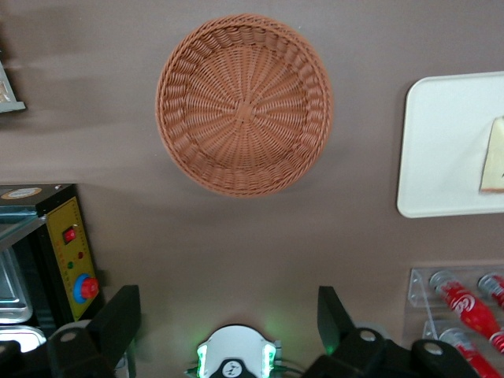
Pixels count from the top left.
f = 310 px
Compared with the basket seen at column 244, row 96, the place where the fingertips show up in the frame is lower.
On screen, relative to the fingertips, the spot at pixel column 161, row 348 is lower.
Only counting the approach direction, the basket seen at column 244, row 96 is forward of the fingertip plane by 401 mm.
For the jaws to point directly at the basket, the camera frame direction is up.
